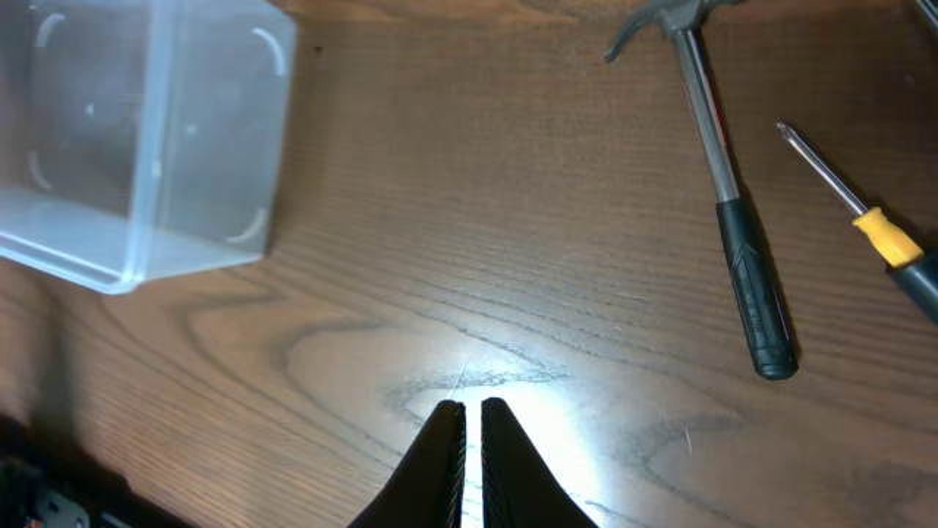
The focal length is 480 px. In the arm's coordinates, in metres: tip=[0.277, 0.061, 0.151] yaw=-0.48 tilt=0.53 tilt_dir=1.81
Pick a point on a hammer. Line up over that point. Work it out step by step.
Hammer: at (743, 232)
Going straight down, the gripper lands at: (580, 318)
Offset right in the picture ≈ 0.072 m
Offset up in the picture ≈ 0.043 m
Picture right, in the arm's axes = (cos(yaw), sin(yaw)) = (cos(-0.48), sin(-0.48)) = (0.887, -0.462)
Picture up, in the arm's axes = (-sin(yaw), cos(yaw)) = (0.462, 0.887)
Move = offset right * picture right + offset up * picture up = 0.072 * (0.887, -0.462) + 0.043 * (0.462, 0.887) = (0.084, 0.005) m
New position = tip + move = (0.277, 0.061) + (0.084, 0.005) = (0.361, 0.066) m
Distance to move = sqrt(0.084^2 + 0.005^2) = 0.084 m
Lined up before moving (within 0.02 m)? 0.084 >= 0.02, so no
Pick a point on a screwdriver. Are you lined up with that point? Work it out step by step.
Screwdriver: at (913, 266)
Going straight down, the gripper lands at: (580, 318)
Offset right in the picture ≈ 0.130 m
Offset up in the picture ≈ 0.030 m
Picture right, in the arm's axes = (cos(yaw), sin(yaw)) = (cos(-0.48), sin(-0.48)) = (0.887, -0.462)
Picture up, in the arm's axes = (-sin(yaw), cos(yaw)) = (0.462, 0.887)
Move = offset right * picture right + offset up * picture up = 0.130 * (0.887, -0.462) + 0.030 * (0.462, 0.887) = (0.129, -0.033) m
New position = tip + move = (0.277, 0.061) + (0.129, -0.033) = (0.406, 0.028) m
Distance to move = sqrt(0.129^2 + (-0.033)^2) = 0.133 m
Lined up (within 0.02 m)? 0.133 >= 0.02, so no
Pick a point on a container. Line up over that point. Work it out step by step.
Container: at (119, 129)
Going straight down, the gripper lands at: (580, 318)
Offset right in the picture ≈ -0.358 m
Offset up in the picture ≈ 0.128 m
Picture right, in the arm's axes = (cos(yaw), sin(yaw)) = (cos(-0.48), sin(-0.48)) = (0.887, -0.462)
Picture up, in the arm's axes = (-sin(yaw), cos(yaw)) = (0.462, 0.887)
Move = offset right * picture right + offset up * picture up = -0.358 * (0.887, -0.462) + 0.128 * (0.462, 0.887) = (-0.258, 0.279) m
New position = tip + move = (0.277, 0.061) + (-0.258, 0.279) = (0.019, 0.340) m
Distance to move = sqrt((-0.258)^2 + 0.279^2) = 0.380 m
Lined up before moving (within 0.02 m)? 0.380 >= 0.02, so no
